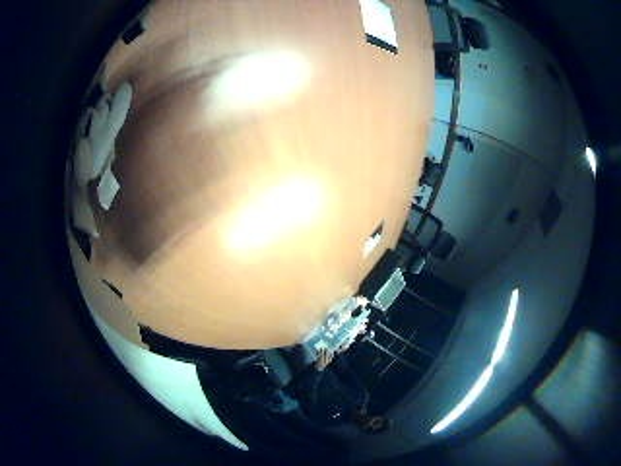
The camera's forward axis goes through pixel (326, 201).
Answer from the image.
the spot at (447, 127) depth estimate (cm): 172.6
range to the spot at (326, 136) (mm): 225
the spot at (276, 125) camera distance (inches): 6.3
